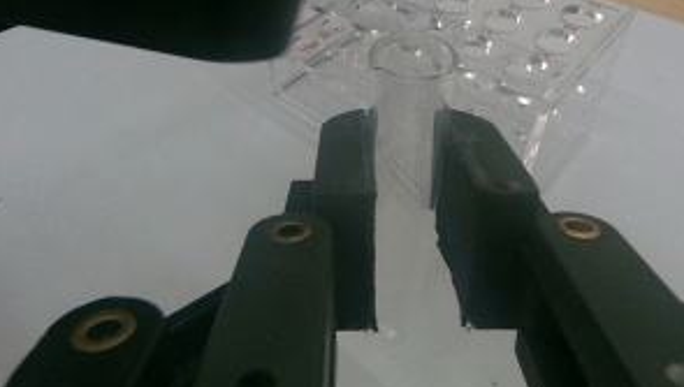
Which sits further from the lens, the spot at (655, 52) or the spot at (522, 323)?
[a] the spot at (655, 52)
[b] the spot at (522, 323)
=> a
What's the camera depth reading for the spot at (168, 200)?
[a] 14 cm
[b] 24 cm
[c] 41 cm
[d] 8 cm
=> b
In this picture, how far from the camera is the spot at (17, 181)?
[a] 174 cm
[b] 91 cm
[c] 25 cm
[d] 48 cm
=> c
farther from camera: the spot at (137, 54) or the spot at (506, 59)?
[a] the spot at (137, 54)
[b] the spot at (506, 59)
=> a
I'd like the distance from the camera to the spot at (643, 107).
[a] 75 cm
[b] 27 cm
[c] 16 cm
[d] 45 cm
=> b
